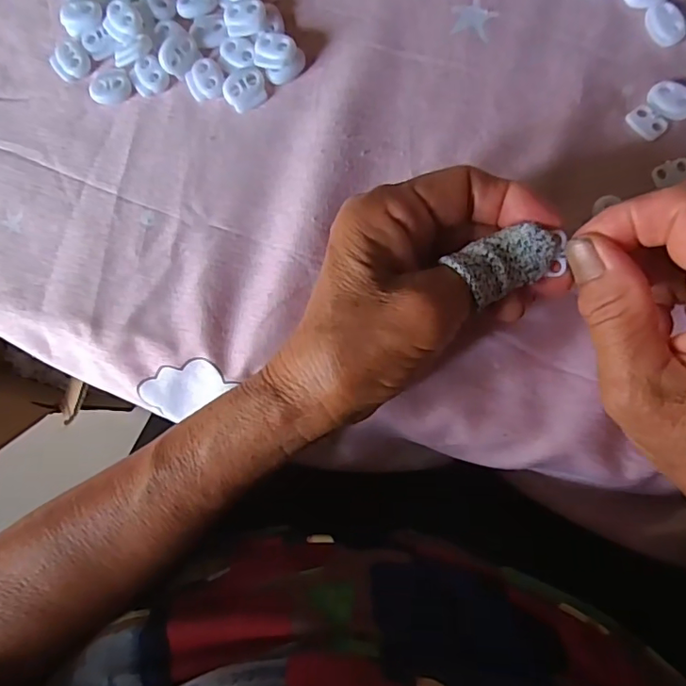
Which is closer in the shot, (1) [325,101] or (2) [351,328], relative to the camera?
(2) [351,328]

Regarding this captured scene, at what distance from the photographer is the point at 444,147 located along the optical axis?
0.898 ft

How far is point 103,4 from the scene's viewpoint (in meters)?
0.286

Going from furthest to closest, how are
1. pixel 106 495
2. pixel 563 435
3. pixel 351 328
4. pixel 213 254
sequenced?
pixel 213 254, pixel 563 435, pixel 106 495, pixel 351 328

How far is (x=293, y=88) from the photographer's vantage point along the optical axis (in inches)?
11.15

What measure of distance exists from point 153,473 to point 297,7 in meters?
0.249

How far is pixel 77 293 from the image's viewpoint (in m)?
0.276

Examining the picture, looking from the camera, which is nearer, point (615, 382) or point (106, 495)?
point (615, 382)

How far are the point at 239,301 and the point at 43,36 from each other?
0.627 ft

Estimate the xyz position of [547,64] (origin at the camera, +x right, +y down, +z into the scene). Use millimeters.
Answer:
(103, -140, 275)

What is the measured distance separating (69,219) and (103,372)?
0.084 metres

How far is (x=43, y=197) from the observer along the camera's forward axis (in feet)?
0.938

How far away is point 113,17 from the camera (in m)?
0.283

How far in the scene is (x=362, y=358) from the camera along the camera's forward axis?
19.1cm

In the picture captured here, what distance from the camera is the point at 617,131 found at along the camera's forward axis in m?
0.268

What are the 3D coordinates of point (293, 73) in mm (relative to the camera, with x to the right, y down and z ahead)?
(-26, -141, 281)

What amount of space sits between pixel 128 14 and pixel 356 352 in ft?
0.759

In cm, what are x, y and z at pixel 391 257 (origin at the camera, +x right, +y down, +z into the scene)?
(1.8, -3.2, 20.4)

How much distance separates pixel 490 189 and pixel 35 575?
0.786 ft

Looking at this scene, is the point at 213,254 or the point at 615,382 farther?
the point at 213,254

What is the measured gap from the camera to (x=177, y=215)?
278mm

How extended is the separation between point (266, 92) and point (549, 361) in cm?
19.9

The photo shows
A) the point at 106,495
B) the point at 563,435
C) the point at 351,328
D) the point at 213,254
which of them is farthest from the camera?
the point at 213,254
